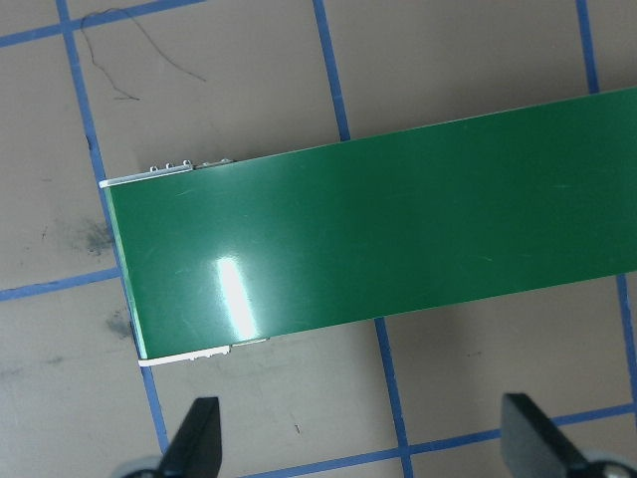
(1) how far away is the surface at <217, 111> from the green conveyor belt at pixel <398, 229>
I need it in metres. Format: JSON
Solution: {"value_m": 0.21}
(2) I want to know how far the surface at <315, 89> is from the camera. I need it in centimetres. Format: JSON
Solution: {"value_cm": 44}
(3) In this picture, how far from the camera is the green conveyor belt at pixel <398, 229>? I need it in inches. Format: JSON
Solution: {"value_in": 15}
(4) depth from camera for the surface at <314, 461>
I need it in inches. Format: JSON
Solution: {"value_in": 19}
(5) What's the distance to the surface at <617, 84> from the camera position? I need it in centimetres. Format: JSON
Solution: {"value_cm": 44}
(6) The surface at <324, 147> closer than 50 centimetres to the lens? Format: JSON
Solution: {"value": true}
